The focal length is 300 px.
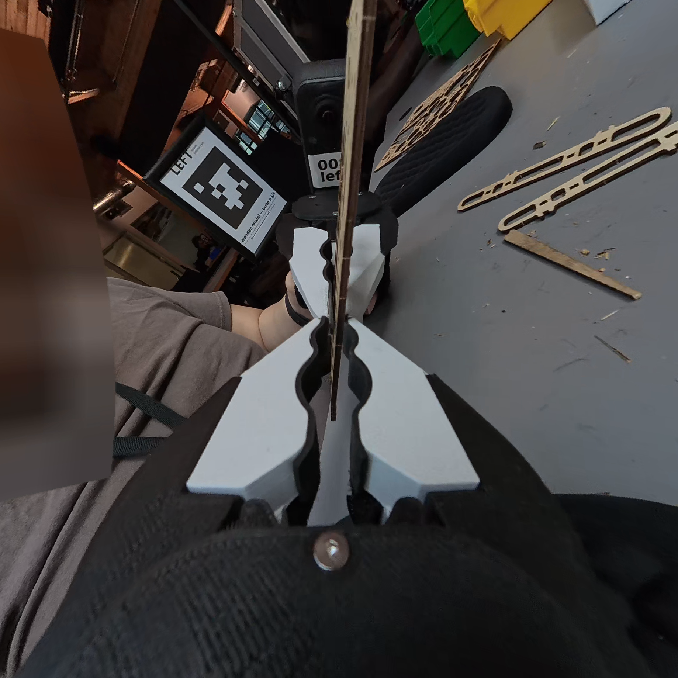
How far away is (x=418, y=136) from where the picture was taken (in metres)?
0.471

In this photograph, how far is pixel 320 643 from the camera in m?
0.040

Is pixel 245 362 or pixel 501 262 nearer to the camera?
pixel 501 262

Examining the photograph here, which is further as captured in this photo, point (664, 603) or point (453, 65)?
point (453, 65)

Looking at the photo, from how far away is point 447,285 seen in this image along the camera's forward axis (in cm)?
22.6

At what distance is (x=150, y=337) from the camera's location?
327 millimetres

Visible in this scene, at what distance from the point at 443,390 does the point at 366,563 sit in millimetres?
54

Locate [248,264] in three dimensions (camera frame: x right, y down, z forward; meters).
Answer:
(-1.082, -0.887, 3.531)

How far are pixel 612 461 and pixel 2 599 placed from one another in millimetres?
345

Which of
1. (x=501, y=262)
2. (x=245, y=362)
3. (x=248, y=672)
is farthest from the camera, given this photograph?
(x=245, y=362)

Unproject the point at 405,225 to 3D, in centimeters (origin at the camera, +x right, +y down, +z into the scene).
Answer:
(7.5, -12.9, 34.0)

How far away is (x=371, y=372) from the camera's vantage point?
9.6 centimetres

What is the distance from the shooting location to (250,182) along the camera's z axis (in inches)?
32.34

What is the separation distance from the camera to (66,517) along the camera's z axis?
0.217m

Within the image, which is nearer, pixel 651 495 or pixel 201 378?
pixel 651 495

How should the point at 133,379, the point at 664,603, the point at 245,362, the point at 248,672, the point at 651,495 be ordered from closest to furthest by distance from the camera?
1. the point at 248,672
2. the point at 664,603
3. the point at 651,495
4. the point at 133,379
5. the point at 245,362

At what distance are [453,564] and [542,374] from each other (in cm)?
12.1

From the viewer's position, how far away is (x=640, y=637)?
71 mm

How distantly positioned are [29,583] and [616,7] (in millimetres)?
628

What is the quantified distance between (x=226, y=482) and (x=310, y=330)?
0.067 meters

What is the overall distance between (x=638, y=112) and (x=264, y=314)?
1.313 feet

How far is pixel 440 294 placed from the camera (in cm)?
22.7

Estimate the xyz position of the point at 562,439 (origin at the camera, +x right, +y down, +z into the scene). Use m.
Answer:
(0.090, 0.040, 0.120)
